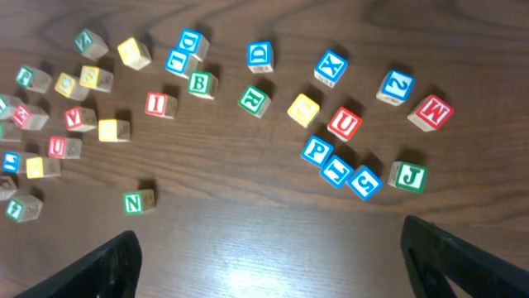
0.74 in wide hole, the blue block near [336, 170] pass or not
No
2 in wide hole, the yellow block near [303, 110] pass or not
Yes
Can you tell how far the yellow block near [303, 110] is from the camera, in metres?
Approximately 0.332 m
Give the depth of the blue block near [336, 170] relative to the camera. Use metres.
Approximately 0.321 m
